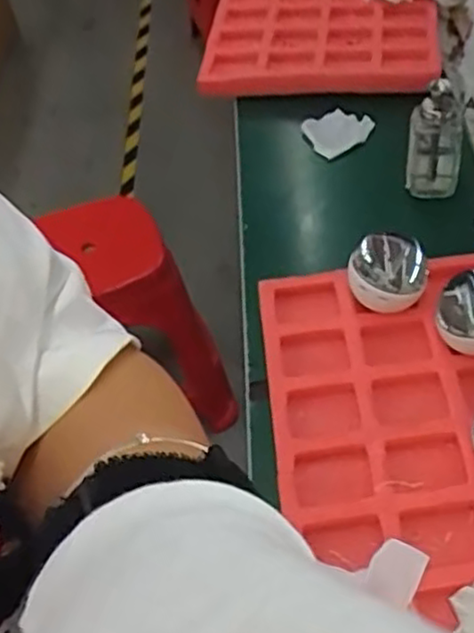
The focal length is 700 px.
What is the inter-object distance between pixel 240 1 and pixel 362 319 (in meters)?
0.719

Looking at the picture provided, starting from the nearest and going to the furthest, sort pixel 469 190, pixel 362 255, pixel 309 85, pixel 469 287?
pixel 469 287, pixel 362 255, pixel 469 190, pixel 309 85

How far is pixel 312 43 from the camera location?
110.0 centimetres

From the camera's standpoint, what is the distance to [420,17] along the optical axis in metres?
1.109

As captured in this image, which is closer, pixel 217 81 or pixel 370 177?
pixel 370 177

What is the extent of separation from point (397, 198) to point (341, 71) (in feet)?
0.762

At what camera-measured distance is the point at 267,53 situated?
3.522 ft

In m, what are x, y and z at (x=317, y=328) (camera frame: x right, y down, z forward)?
(0.082, 0.013, 0.706)

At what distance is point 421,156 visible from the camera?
33.31 inches

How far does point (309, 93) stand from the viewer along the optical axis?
1029mm

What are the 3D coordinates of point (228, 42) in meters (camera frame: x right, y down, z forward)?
(-0.001, -0.379, 1.110)

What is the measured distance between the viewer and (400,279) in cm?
64.9

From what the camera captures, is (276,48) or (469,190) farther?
(276,48)

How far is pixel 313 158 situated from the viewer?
98.0 cm

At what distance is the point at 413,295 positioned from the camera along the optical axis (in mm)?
671

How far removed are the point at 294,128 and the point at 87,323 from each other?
0.754 m

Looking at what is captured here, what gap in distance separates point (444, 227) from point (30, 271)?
2.291 feet

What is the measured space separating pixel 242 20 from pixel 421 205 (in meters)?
0.476

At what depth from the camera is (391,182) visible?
2.945ft

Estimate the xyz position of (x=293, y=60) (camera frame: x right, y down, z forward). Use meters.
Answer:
(0.088, -0.349, 1.072)

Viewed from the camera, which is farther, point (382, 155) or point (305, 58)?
point (305, 58)

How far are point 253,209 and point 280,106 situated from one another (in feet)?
0.592

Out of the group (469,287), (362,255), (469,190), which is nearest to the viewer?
(469,287)
